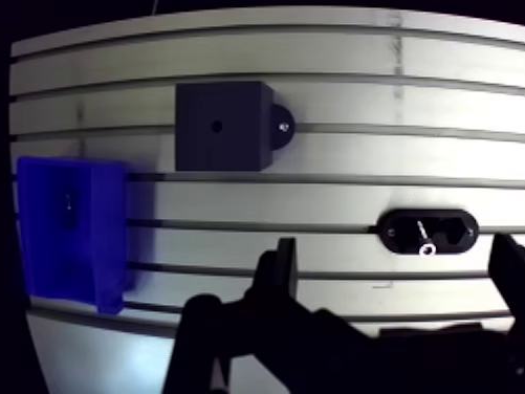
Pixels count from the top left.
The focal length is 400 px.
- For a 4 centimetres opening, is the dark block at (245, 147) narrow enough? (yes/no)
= No
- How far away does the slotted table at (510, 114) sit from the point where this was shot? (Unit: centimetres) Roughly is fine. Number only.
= 38
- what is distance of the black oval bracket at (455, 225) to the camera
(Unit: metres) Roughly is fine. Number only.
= 0.38
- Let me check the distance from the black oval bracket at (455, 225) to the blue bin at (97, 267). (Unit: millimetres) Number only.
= 350
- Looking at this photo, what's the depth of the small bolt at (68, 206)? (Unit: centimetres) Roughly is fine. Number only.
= 39
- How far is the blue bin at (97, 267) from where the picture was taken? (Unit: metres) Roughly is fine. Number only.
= 0.34
